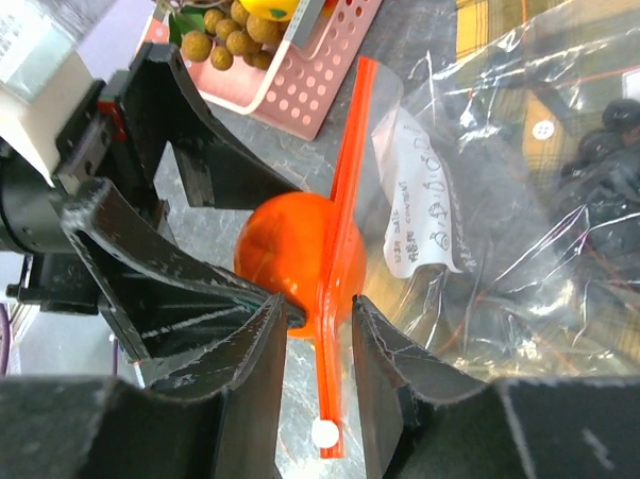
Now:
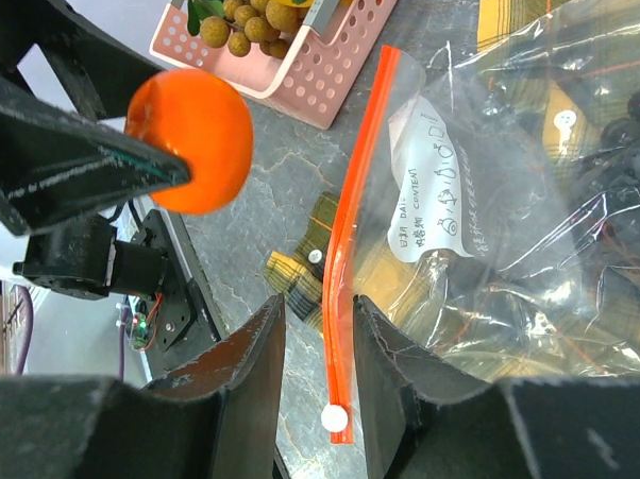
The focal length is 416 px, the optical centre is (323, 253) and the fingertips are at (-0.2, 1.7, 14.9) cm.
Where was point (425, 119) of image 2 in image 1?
[409, 131]
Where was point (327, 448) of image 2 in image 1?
[321, 461]
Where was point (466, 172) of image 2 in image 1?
[450, 185]
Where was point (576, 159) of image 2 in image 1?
[555, 170]
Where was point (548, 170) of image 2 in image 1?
[528, 180]
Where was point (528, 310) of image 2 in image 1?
[516, 324]
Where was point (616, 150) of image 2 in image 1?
[593, 162]
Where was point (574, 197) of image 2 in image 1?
[555, 208]
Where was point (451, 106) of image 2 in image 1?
[433, 117]
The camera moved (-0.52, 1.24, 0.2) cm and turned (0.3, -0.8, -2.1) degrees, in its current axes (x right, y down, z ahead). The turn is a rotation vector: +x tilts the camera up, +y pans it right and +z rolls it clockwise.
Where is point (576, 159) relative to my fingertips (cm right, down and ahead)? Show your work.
Match in image 1: (555, 170)
Lens distortion: small
Without the rotation = (555, 170) rotated by (-0.3, 0.8, 2.1) degrees = (565, 180)
Parallax in y = 180 - 159 = 21 px
Pixels from centre = 180 - 253 = -73 px
Depth = (focal length * move down - pixels from centre * move ahead) / parallax = (416 * 1.24 - (-73) * 0.2) / 21 = (515.84 - (-14.6)) / 21 = 530.44 / 21 = 25.3 cm
Right of the camera ~ 15.6 cm
Down from the camera ~ -5.7 cm
From the fingertips = (right, down, depth) - fingertips = (15.6, -5.7, 25.3) - (-0.2, 1.7, 14.9) = (15.8, -7.4, 10.4) cm
Would closing now pinch that exact spot? no
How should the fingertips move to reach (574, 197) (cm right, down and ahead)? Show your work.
Match in image 1: (555, 208)
Lens distortion: small
Without the rotation = (555, 208) rotated by (-0.3, 0.8, 2.1) degrees = (564, 219)
Parallax in y = 219 - 197 = 22 px
Pixels from centre = 219 - 253 = -34 px
Depth = (focal length * move down - pixels from centre * move ahead) / parallax = (416 * 1.24 - (-34) * 0.2) / 22 = (515.84 - (-6.8)) / 22 = 522.64 / 22 = 23.8 cm
Right of the camera = (x - centre x) * depth / focal length = (574 - 323) * 23.8 / 416 = 14.4 cm
Down from the camera = (y - centre y) * depth / focal length = (197 - 253) * 23.8 / 416 = -3.2 cm
From the fingertips = (right, down, depth) - fingertips = (14.4, -3.2, 23.8) - (-0.2, 1.7, 14.9) = (14.6, -4.9, 8.9) cm
Would closing now pinch that exact spot? no
